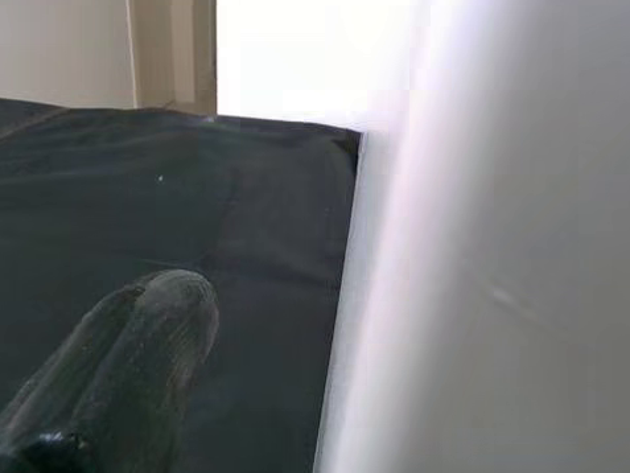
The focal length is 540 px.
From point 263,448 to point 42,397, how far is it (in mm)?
157

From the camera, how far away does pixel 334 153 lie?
51.3cm

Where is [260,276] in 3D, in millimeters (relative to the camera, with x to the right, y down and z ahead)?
(-32, 23, 315)

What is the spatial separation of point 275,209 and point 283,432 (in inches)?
8.38

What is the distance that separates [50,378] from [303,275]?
25.5 cm

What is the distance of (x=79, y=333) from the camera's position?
7.3 centimetres

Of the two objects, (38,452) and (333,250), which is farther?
(333,250)

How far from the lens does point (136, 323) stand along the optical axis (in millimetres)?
75

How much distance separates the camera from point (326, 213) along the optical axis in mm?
397

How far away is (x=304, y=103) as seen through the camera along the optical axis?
586mm

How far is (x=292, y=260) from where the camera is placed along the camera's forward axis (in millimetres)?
332

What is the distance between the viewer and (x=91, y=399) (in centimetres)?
6.3

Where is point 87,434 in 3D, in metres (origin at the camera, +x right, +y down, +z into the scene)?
(-0.026, 0.022, 0.061)

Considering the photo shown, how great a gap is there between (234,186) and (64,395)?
37.8 centimetres

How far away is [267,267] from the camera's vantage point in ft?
1.064

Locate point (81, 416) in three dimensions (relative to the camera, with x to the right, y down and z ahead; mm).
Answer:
(-27, 20, 61)

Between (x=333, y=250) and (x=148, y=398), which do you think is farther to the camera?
(x=333, y=250)

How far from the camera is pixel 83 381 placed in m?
0.064

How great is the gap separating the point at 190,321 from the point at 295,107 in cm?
53.2
